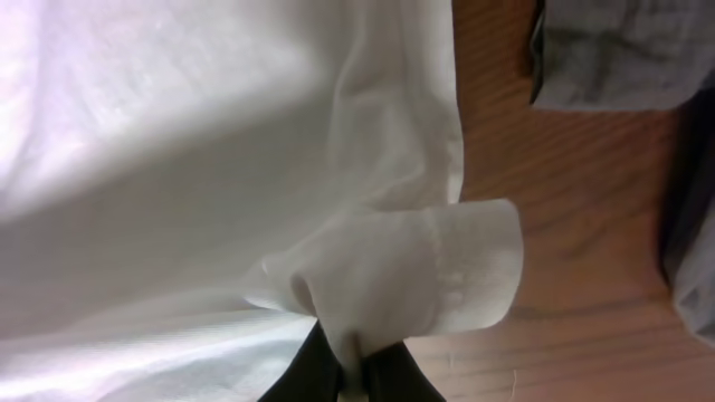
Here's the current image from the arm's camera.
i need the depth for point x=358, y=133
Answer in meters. The camera is 0.145 meters from point x=358, y=133.
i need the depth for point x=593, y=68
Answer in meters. The camera is 0.129 meters from point x=593, y=68.
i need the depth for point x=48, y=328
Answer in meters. The camera is 0.188 meters from point x=48, y=328.
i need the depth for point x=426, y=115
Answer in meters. The camera is 0.141 meters from point x=426, y=115.
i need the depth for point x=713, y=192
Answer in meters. The camera is 0.141 meters from point x=713, y=192.
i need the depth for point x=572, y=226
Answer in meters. The camera is 0.175 meters from point x=572, y=226.
